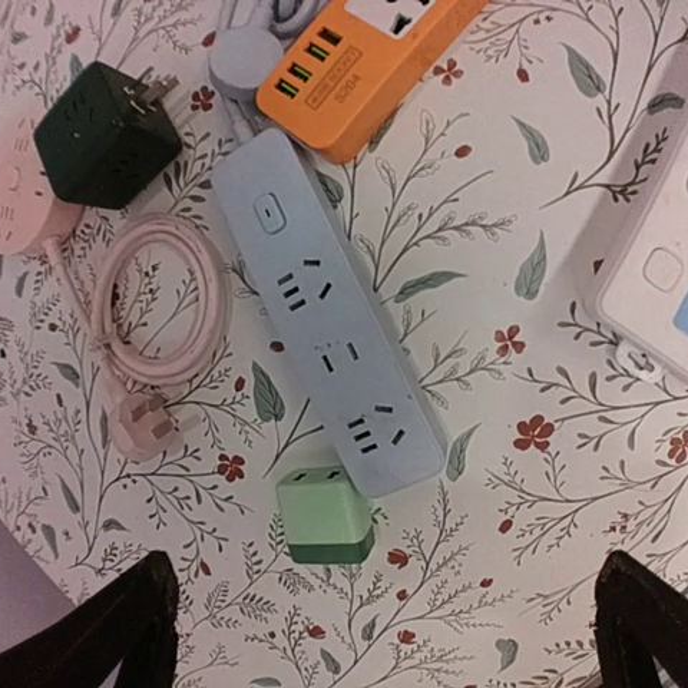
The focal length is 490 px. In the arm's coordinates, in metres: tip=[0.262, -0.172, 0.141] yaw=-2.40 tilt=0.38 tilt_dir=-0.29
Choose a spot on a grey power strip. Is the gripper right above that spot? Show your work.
Grey power strip: at (369, 400)
Spot straight below the gripper: (445, 423)
Error right in the image: about -0.032 m
Error up in the image: about 0.013 m
Image right, in the arm's axes = (cos(yaw), sin(yaw)) = (cos(-2.40), sin(-2.40)) = (-0.737, -0.675)
Image up, in the arm's axes = (-sin(yaw), cos(yaw)) = (0.675, -0.737)
Move = error right * image right + error up * image up = -0.032 * (-0.737, -0.675) + 0.013 * (0.675, -0.737) = (0.032, 0.012) m
New position = tip + move = (0.262, -0.172) + (0.032, 0.012) = (0.294, -0.160) m
Distance to move = sqrt(0.032^2 + 0.012^2) = 0.034 m
Lined up (within 0.02 m)? 0.034 >= 0.02, so no
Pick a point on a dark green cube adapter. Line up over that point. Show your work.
Dark green cube adapter: at (108, 136)
Spot straight below the gripper: (445, 423)
Error right in the image: about -0.154 m
Error up in the image: about 0.137 m
Image right, in the arm's axes = (cos(yaw), sin(yaw)) = (cos(-2.40), sin(-2.40)) = (-0.737, -0.675)
Image up, in the arm's axes = (-sin(yaw), cos(yaw)) = (0.675, -0.737)
Move = error right * image right + error up * image up = -0.154 * (-0.737, -0.675) + 0.137 * (0.675, -0.737) = (0.206, 0.003) m
New position = tip + move = (0.262, -0.172) + (0.206, 0.003) = (0.468, -0.169) m
Distance to move = sqrt(0.206^2 + 0.003^2) = 0.206 m
Lined up to begin with (within 0.02 m)? 0.206 >= 0.02, so no
